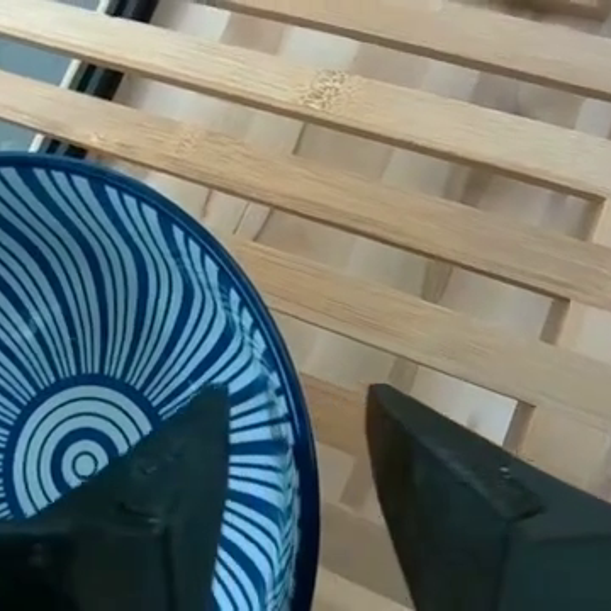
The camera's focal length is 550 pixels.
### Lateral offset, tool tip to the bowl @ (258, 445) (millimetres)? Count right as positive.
-8

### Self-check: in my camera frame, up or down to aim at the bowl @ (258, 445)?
down

